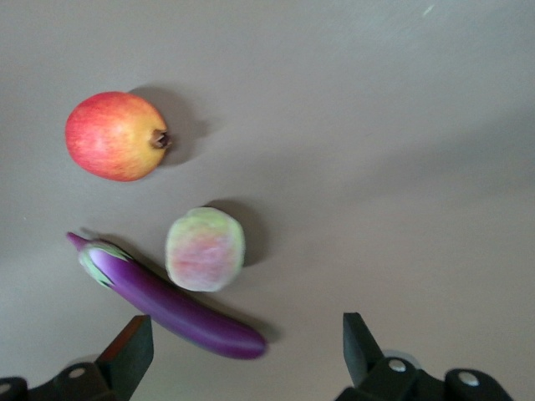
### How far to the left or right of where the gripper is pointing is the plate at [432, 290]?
I can't tell, because I don't see any plate.

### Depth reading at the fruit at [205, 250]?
~27.6cm

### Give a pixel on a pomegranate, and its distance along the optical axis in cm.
[115, 137], 24.6cm

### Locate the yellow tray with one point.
This photo doesn't show any yellow tray.

